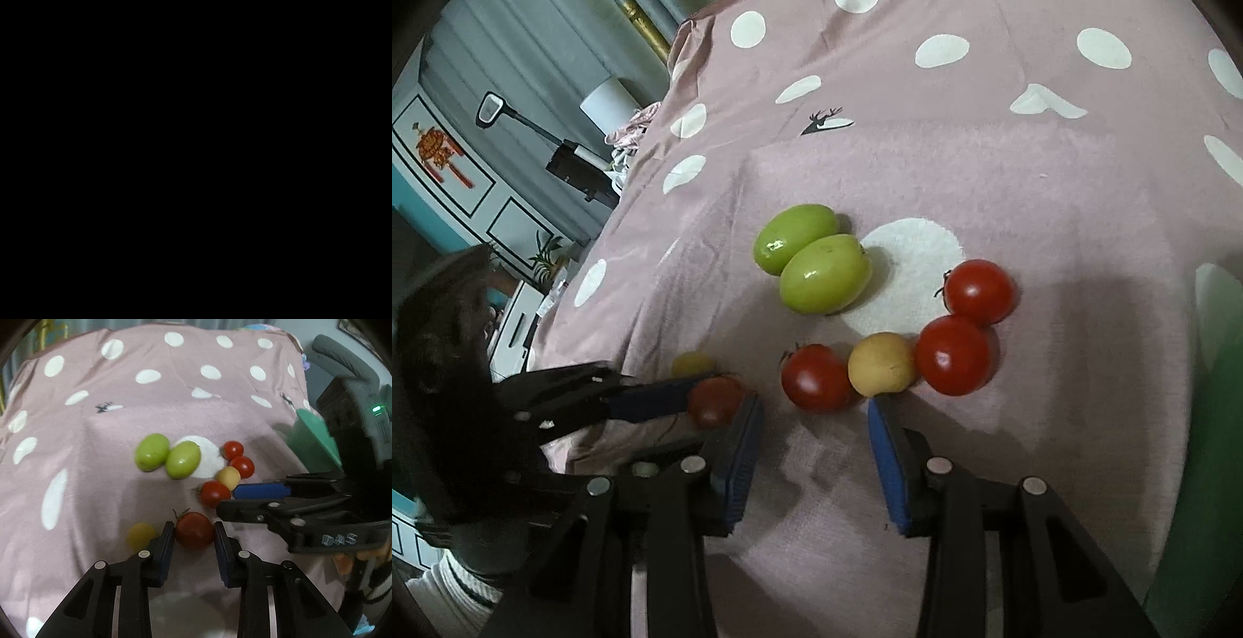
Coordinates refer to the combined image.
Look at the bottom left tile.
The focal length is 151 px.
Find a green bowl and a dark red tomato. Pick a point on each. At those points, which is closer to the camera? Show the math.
Green bowl: at (313, 436), depth ≈ 14.9 cm
Dark red tomato: at (194, 532), depth ≈ 10.5 cm
Comparison: 10.5 < 14.9
Closer to the camera: dark red tomato
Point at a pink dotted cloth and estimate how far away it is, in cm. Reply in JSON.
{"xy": [196, 400], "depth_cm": 22.7}
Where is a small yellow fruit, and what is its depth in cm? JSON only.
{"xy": [141, 535], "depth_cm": 11.6}
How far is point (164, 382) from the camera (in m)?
0.314
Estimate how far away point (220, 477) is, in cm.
15.6
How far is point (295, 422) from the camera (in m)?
0.197
